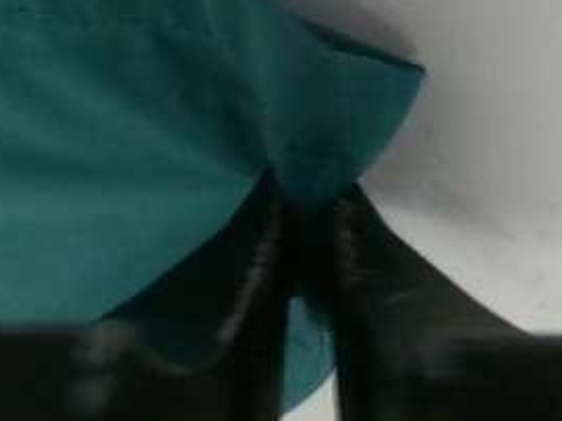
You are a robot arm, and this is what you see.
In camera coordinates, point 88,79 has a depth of 14.9 cm.
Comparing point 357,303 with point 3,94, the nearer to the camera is point 357,303.
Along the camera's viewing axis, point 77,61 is 14.7 cm out.
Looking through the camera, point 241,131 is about 14.7 cm away.
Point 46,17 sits 14.3 cm from the camera.
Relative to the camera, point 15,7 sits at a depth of 14.4 cm.
